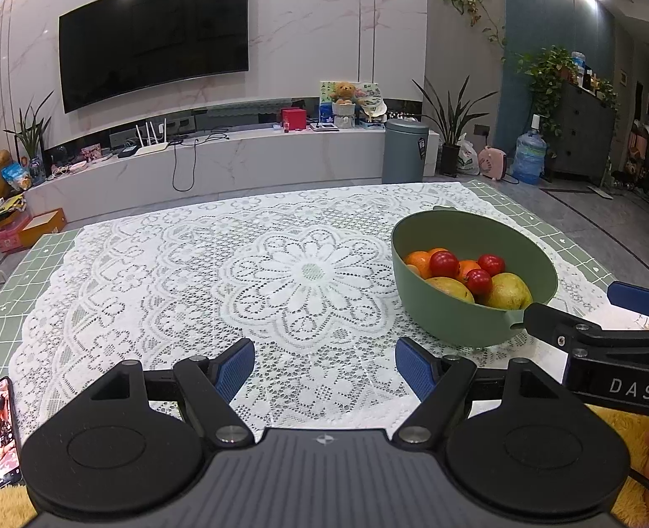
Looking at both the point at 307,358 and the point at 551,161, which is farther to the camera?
the point at 551,161

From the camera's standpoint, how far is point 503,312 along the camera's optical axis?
229 mm

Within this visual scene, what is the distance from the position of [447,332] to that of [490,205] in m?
0.47

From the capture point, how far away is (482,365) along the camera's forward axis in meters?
0.28

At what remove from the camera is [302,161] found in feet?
5.71

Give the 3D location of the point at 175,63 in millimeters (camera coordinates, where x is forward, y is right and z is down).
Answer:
(1359, -849, -1146)

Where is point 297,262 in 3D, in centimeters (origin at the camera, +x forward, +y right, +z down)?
(42.2, -3.6, -0.2)

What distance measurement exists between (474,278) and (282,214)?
360 mm

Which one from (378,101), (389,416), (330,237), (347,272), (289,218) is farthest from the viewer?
(378,101)

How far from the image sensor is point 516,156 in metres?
2.11

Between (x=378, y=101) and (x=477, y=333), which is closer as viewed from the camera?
(x=477, y=333)

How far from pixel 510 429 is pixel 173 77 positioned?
6.455 ft

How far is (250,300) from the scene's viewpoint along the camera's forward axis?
1.187ft

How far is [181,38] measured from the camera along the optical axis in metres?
1.28

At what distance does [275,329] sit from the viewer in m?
0.33

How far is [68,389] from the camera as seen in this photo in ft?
0.76

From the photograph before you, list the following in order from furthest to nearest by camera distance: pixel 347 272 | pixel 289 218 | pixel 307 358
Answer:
pixel 289 218 > pixel 347 272 > pixel 307 358

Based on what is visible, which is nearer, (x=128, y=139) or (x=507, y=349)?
(x=507, y=349)

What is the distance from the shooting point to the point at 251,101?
5.646 ft

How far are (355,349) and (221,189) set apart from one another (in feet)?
5.29

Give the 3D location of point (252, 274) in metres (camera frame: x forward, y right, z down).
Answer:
(0.406, -0.096, 0.014)

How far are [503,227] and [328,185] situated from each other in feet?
4.97

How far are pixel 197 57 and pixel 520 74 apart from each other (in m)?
2.46
